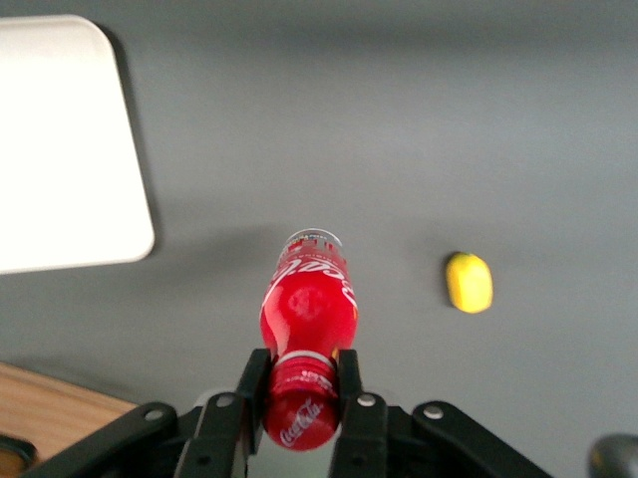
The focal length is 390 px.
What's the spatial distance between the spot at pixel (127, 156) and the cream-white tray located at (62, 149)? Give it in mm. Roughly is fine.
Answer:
71 mm.
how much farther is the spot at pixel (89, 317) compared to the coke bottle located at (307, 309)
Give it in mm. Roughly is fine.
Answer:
318 mm.
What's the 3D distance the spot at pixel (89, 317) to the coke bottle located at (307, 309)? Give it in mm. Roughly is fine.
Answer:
439 mm.
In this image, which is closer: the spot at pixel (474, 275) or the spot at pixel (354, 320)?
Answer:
The spot at pixel (354, 320).
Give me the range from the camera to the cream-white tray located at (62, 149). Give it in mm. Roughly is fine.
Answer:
426 mm.
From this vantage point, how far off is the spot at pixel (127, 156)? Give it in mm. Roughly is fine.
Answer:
433 mm.
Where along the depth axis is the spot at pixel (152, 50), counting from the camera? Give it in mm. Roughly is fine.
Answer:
405 mm.
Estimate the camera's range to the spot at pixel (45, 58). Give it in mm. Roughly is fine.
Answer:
398 mm.
